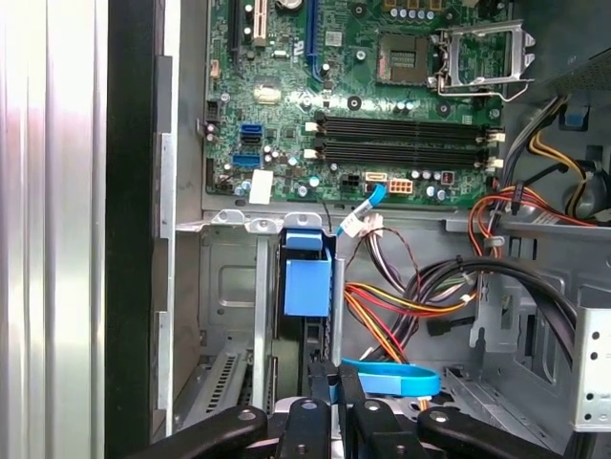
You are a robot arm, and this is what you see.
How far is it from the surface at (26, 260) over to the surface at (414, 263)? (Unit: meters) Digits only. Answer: 0.339
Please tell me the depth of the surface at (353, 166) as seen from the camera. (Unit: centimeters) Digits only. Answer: 30.9
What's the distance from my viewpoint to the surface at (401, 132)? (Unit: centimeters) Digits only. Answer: 30.6
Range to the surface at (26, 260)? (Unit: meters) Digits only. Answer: 0.324
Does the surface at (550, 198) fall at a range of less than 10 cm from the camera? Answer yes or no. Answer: No.
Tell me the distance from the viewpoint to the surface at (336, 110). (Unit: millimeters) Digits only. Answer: 308
